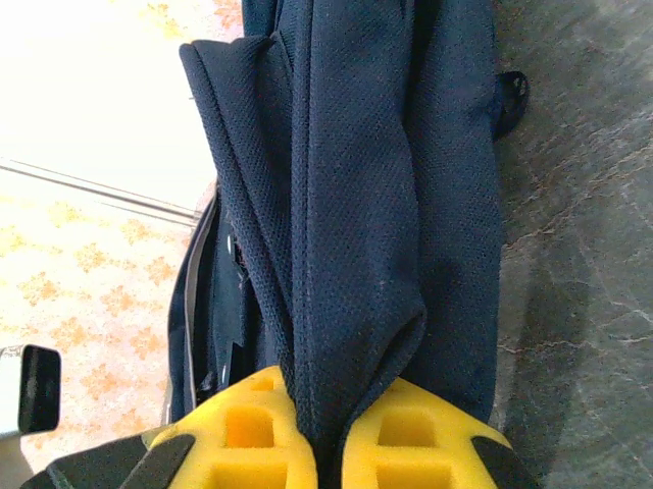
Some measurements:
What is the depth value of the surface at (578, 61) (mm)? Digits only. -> 186
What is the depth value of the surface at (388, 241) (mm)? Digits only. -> 81
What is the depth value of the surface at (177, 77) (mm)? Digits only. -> 509
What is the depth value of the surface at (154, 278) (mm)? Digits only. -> 783
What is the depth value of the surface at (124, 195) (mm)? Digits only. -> 776
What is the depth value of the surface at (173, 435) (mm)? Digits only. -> 64
